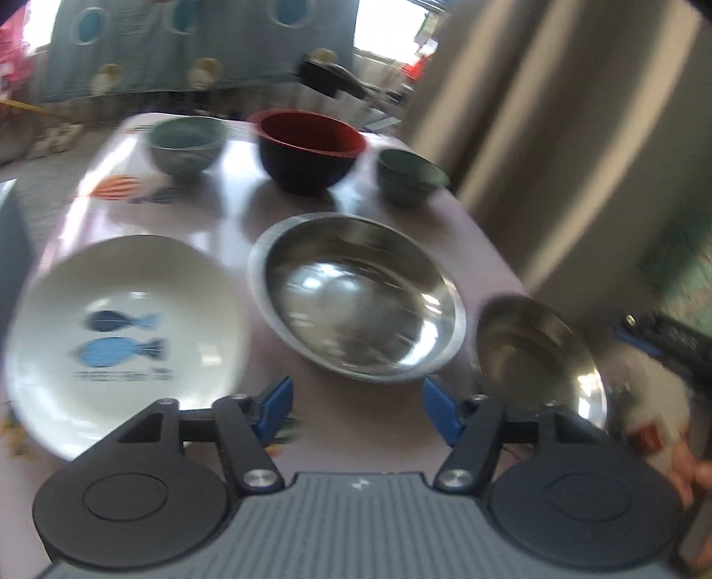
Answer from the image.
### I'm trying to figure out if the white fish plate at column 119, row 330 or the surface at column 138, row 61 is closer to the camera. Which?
white fish plate at column 119, row 330

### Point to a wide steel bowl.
column 357, row 299

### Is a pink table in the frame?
Yes.

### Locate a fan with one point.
No fan visible.

